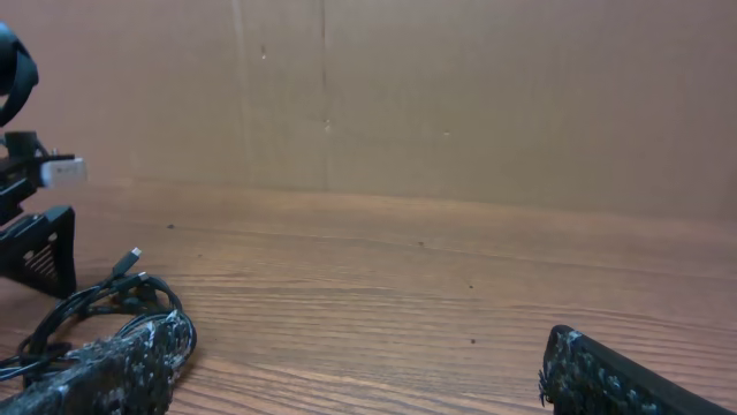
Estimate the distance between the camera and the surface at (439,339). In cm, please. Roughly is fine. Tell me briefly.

Around 34 centimeters.

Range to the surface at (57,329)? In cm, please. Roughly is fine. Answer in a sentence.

The surface at (57,329) sits about 35 centimeters away.

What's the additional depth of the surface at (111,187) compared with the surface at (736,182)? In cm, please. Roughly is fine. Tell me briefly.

14 centimeters more distance.

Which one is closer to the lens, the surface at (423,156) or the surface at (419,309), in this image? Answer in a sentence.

Pretty sure it's the surface at (419,309).

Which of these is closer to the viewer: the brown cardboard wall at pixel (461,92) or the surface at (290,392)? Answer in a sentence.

The surface at (290,392) is closer to the camera.

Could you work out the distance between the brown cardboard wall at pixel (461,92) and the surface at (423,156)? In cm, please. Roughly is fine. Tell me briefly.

About 11 centimeters.

